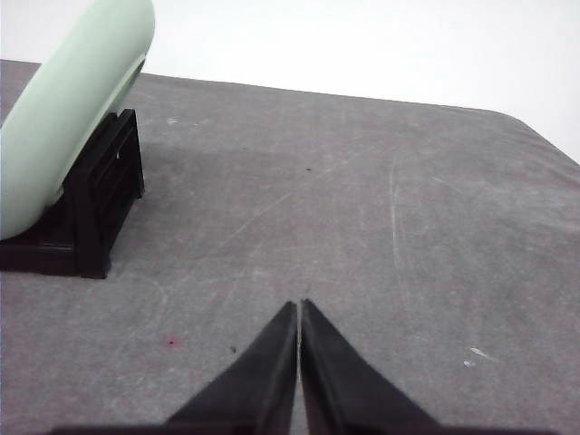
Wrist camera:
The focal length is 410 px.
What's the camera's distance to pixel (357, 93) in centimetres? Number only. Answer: 69.2
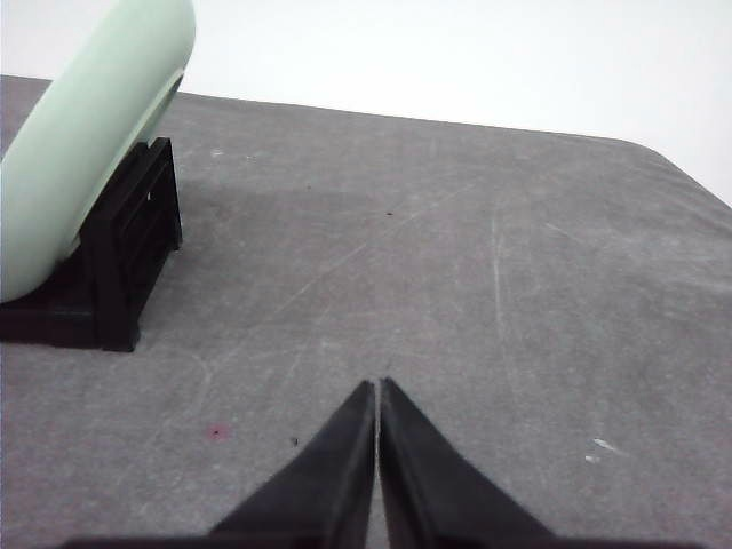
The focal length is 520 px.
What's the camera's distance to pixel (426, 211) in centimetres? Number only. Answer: 46.7
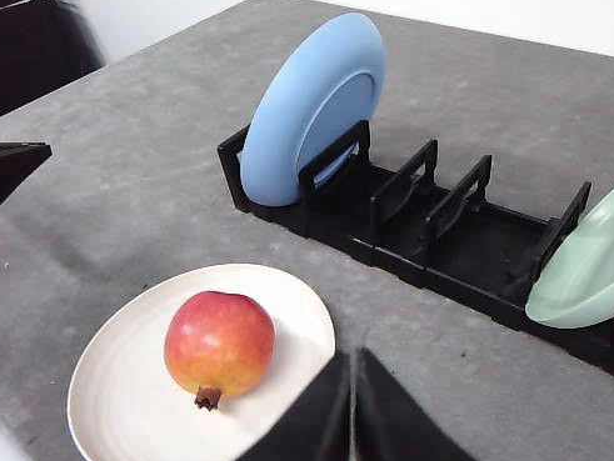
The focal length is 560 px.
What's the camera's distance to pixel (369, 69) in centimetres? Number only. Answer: 50.6
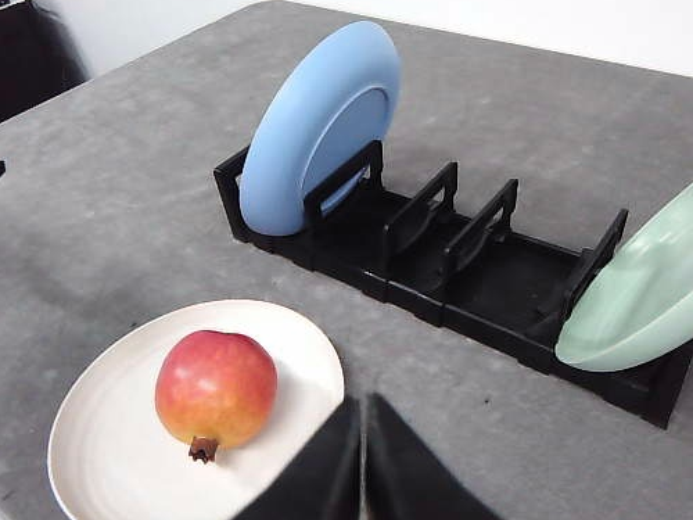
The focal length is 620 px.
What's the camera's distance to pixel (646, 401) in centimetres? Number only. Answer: 39.6
